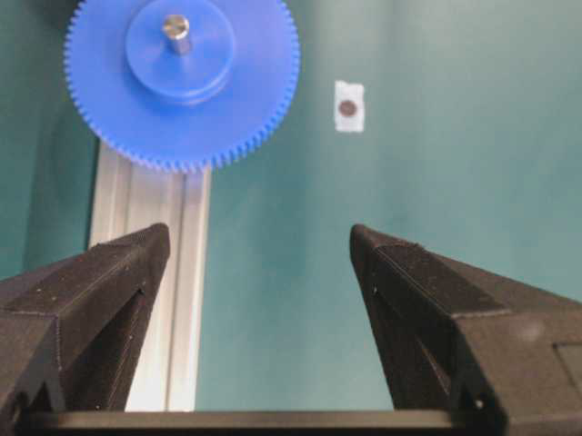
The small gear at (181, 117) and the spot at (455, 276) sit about 222 millimetres from each other.
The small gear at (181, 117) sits 301 millimetres from the camera.
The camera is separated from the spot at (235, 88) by 303 millimetres.
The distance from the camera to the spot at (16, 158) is 346 millimetres.
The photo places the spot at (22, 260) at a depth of 332 millimetres.
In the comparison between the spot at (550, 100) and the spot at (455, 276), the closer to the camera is the spot at (455, 276).
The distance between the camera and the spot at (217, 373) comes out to 324 millimetres.
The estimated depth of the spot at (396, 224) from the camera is 349 millimetres.
